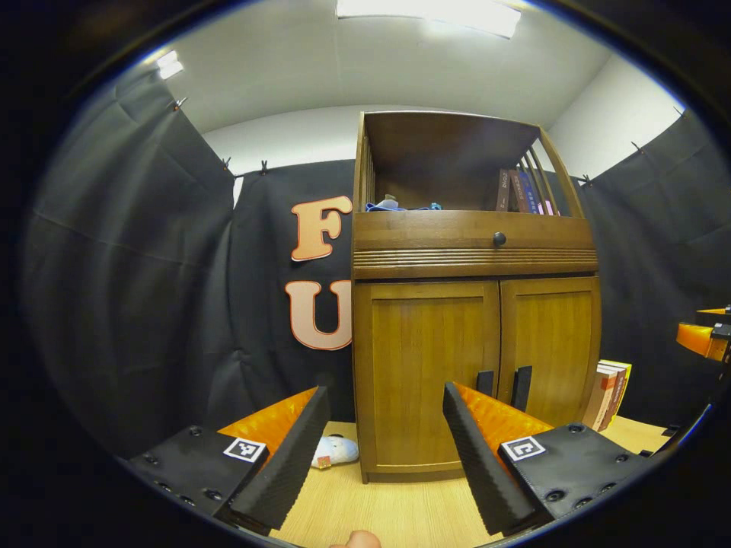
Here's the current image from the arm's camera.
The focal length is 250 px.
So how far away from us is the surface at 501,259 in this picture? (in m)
0.422 meters

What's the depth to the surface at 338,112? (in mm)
2079 millimeters

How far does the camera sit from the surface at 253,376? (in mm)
907 millimeters

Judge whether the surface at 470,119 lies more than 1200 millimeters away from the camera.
no

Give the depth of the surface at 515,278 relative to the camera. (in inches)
16.4 inches

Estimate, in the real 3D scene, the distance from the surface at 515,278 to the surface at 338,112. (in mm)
2670 millimeters

